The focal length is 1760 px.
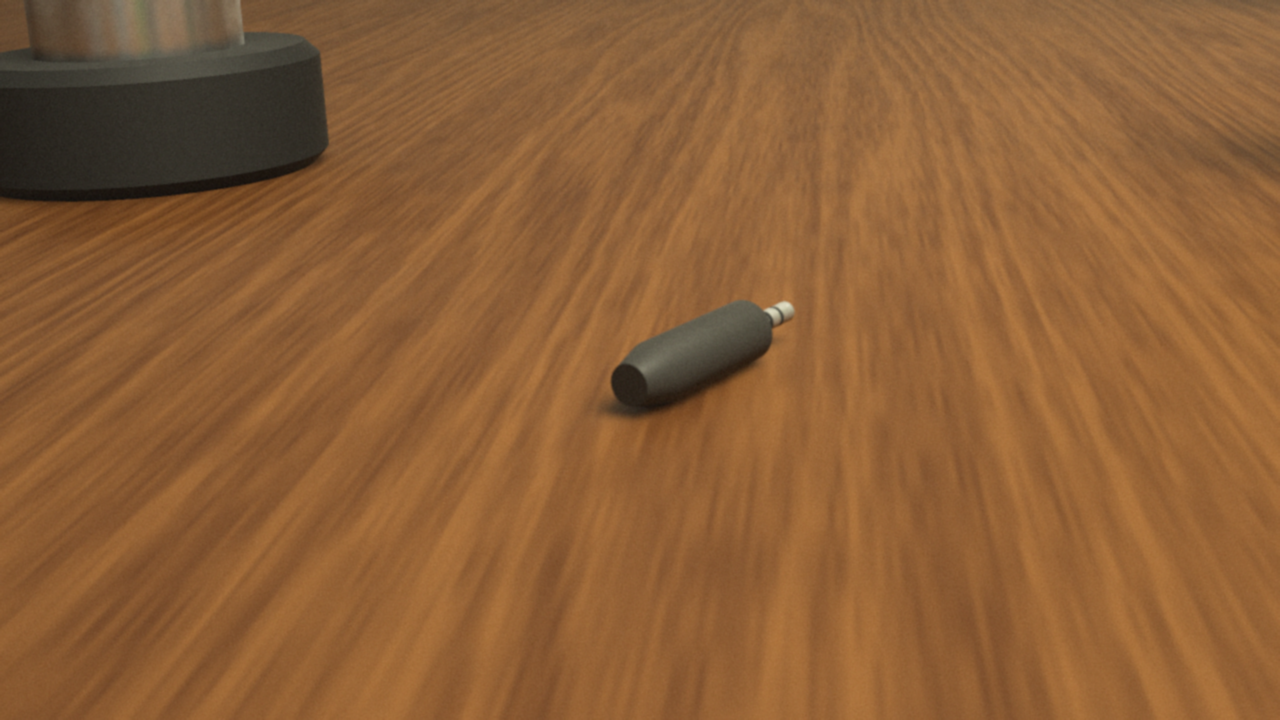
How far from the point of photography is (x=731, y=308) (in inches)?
11.26

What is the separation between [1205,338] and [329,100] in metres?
0.423

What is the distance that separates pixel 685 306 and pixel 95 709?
169 millimetres

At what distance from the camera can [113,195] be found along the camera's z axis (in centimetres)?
46.7

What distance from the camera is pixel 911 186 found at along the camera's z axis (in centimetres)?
43.3

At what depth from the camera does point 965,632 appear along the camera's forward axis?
18.9 cm

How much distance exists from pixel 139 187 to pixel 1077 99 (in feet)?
0.953

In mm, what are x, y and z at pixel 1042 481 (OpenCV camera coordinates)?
(53, 16, 232)

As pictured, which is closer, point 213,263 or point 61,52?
point 213,263

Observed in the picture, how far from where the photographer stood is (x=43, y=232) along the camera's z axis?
1.415 feet

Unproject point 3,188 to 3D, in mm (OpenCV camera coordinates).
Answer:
(-172, -46, 475)

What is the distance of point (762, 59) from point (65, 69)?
31.9 cm

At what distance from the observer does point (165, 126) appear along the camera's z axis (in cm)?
46.3

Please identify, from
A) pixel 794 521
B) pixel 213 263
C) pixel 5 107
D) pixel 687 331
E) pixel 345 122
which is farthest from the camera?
pixel 345 122

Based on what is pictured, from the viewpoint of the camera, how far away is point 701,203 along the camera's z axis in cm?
42.6

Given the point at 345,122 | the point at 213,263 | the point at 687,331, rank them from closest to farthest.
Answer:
the point at 687,331
the point at 213,263
the point at 345,122

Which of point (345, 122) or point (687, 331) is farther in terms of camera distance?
point (345, 122)

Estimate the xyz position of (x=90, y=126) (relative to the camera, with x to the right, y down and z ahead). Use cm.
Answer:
(-14.4, -6.1, 46.0)

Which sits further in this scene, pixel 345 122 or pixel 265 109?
pixel 345 122

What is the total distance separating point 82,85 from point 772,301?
0.723 ft

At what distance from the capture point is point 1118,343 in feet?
0.960

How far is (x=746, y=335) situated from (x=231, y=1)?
0.270 metres

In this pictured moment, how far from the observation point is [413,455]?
0.836 feet
